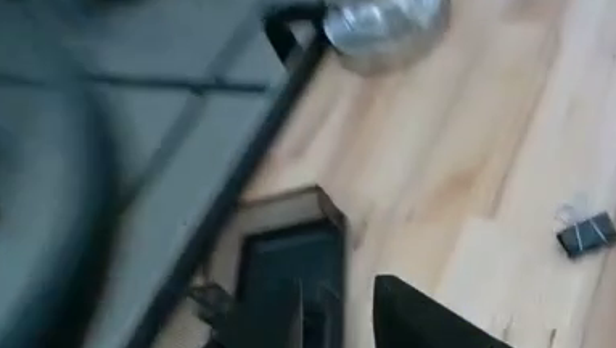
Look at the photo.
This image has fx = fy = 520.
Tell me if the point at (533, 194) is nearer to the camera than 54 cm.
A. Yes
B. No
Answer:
A
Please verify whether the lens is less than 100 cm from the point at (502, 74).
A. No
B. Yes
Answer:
B
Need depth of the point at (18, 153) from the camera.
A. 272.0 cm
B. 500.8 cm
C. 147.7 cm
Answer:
A
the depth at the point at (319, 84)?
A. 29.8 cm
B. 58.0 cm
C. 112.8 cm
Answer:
B
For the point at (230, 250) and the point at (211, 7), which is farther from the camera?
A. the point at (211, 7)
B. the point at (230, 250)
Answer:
A
